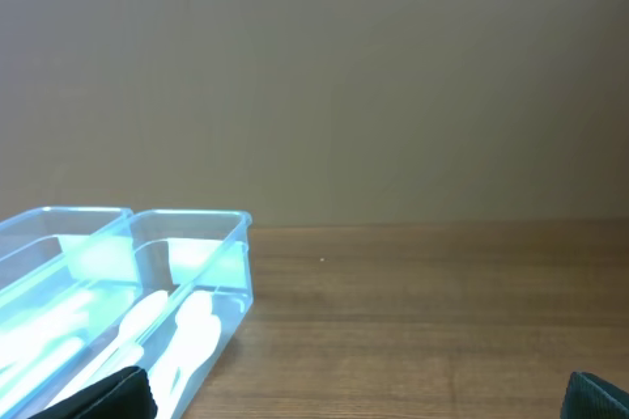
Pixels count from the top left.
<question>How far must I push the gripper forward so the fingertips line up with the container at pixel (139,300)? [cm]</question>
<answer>31.6 cm.</answer>
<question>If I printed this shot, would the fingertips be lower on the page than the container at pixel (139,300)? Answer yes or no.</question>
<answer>Yes.</answer>
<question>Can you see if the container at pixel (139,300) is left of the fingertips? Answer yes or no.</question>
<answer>Yes.</answer>
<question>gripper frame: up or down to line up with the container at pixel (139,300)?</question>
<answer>Down.</answer>
